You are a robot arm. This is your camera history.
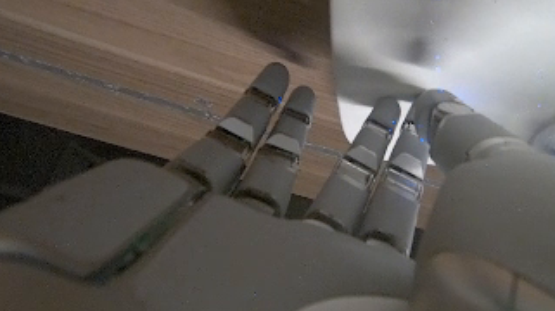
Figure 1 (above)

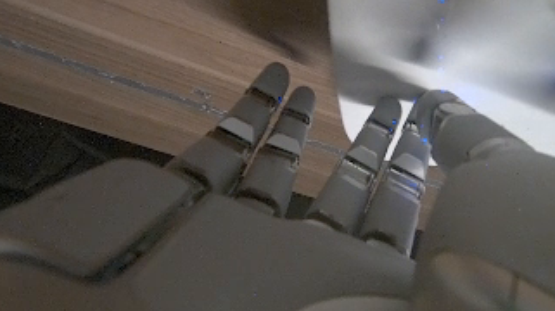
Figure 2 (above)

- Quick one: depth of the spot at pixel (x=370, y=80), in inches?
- 5.8 inches.
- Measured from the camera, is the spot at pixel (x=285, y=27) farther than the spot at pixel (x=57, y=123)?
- No.
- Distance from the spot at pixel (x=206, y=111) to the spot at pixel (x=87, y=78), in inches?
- 4.3 inches.
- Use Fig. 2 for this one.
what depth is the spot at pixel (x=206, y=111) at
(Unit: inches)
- 12.7 inches.
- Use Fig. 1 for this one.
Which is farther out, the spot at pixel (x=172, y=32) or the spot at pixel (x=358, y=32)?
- The spot at pixel (x=172, y=32).
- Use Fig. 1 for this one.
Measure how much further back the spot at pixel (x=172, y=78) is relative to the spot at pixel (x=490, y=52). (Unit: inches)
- 5.9 inches.
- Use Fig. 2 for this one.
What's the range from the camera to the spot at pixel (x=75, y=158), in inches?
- 23.8 inches.
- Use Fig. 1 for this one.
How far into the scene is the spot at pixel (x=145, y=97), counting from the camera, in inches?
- 13.2 inches.
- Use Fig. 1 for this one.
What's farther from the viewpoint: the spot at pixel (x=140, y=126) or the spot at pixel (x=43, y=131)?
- The spot at pixel (x=43, y=131).
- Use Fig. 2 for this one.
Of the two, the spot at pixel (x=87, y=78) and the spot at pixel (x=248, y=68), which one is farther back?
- The spot at pixel (x=87, y=78).
